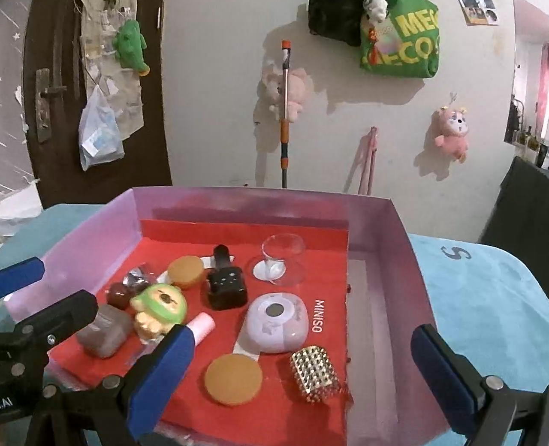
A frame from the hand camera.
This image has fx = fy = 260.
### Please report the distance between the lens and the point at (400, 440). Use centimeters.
Approx. 10.3 cm.

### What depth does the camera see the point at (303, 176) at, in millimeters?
Approx. 1269 mm.

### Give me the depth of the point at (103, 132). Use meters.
Approx. 0.771 m.

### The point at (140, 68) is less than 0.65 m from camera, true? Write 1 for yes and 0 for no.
0

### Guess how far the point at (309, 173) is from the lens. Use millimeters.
Approx. 1250 mm.

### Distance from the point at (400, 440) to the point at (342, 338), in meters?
Approx. 0.091 m.

